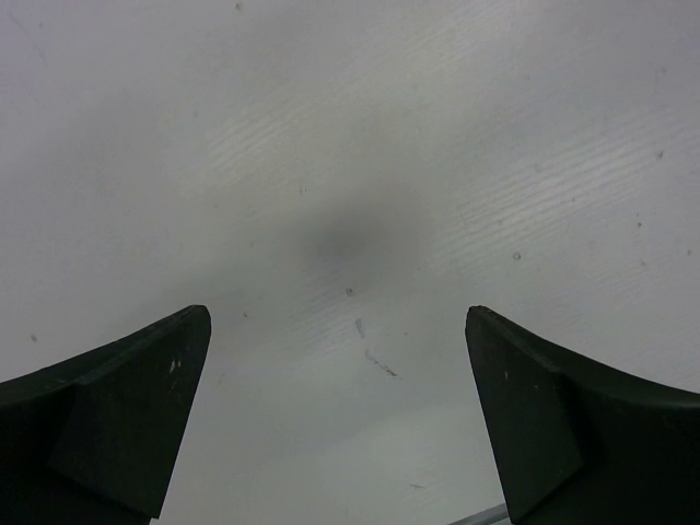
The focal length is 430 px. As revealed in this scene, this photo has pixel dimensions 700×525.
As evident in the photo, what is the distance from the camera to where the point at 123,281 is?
0.241 meters

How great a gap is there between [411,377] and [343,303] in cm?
6.0

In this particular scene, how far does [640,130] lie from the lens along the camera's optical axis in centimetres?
21.0

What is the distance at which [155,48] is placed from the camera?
0.209 m

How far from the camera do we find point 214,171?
0.734 ft

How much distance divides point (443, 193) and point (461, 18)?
8.3cm

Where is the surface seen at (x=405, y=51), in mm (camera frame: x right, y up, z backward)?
(25, 105, -206)

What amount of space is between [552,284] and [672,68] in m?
0.118

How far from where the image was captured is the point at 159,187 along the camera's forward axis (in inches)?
8.93

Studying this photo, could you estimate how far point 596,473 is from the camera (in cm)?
7.1

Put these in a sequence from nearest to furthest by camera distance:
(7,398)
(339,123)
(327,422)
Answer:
(7,398), (339,123), (327,422)

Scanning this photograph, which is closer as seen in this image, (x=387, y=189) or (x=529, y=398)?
(x=529, y=398)

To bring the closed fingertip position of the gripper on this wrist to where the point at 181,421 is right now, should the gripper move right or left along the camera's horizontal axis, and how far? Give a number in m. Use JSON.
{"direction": "left", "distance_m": 0.045}

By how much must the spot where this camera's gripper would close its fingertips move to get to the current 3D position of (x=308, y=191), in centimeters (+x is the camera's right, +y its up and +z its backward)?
(-1.7, 5.6, -7.5)

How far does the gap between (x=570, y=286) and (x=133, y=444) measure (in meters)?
0.218

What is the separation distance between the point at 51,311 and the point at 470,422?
0.841 feet

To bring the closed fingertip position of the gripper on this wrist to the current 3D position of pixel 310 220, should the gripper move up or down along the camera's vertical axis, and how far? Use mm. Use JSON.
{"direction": "up", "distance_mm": 42}

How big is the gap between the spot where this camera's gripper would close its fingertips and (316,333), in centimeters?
9.8

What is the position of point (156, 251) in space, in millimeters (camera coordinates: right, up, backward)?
(-109, 10, -236)

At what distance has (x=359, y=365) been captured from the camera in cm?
24.9

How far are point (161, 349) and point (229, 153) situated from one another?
13.6 cm

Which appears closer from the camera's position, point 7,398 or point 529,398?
point 7,398

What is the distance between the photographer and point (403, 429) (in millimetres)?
258

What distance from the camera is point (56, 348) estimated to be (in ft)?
0.833

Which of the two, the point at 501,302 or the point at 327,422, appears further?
the point at 327,422

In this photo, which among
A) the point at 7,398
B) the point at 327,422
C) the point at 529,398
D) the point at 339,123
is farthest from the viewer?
the point at 327,422

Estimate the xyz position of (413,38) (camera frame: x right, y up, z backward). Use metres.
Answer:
(0.029, 0.110, -0.204)
